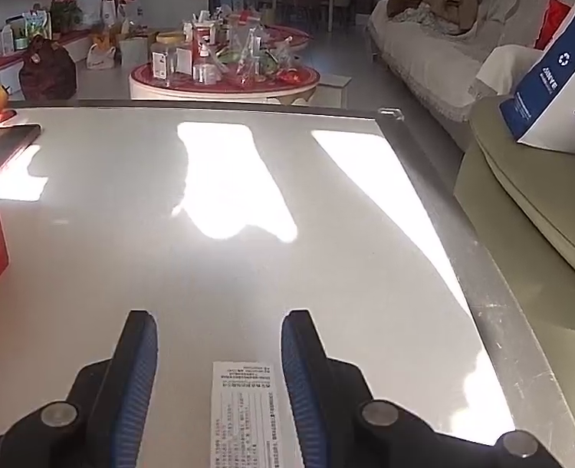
depth from camera for the black phone at (11, 145) Answer: 20.9in
Who is nearer to the camera, the cluttered coffee table at (229, 68) or the white table at (221, 206)? Answer: The white table
which one closer to camera, point (320, 203) or point (390, 58)? Answer: Point (320, 203)
Judging from the image, how far is point (547, 217) from the black phone at (11, 145)? Answer: 36.5in
Point (460, 226) is how far from the camera? Answer: 17.8in
